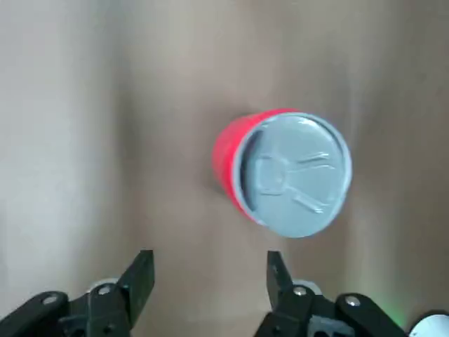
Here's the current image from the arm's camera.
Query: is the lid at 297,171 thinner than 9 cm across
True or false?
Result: false
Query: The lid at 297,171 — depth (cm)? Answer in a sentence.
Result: The camera is separated from the lid at 297,171 by 37.5 cm.
